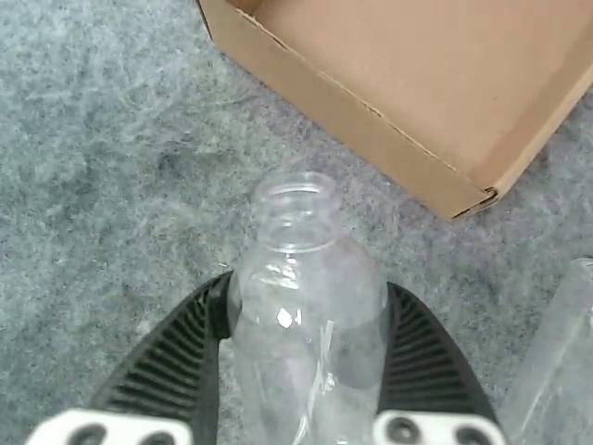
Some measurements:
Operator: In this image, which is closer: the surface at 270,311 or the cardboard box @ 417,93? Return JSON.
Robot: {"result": "surface at 270,311"}
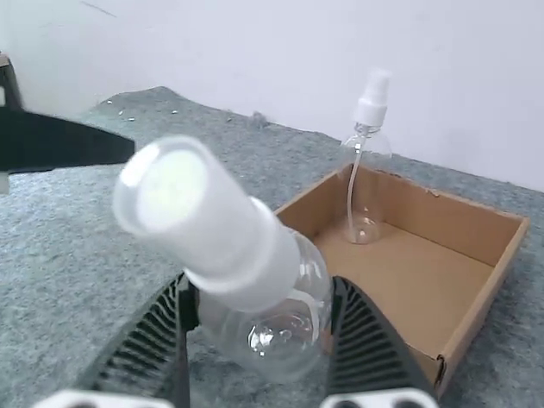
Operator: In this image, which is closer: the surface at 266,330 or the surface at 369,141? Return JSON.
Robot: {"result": "surface at 266,330"}
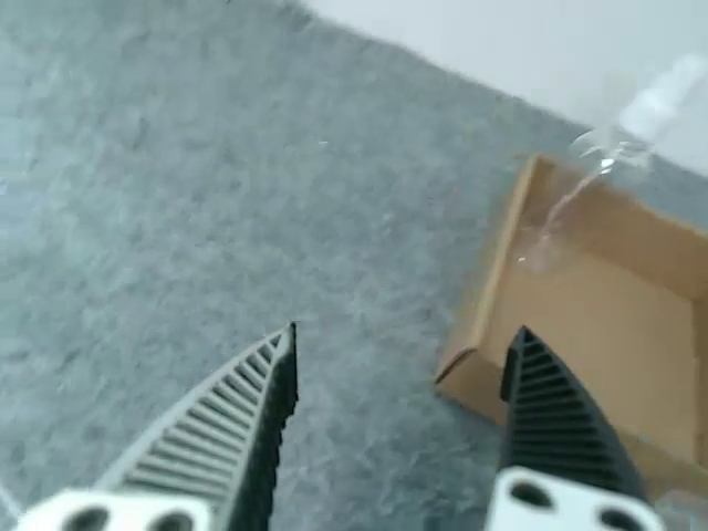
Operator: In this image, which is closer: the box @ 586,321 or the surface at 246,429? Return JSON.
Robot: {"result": "surface at 246,429"}
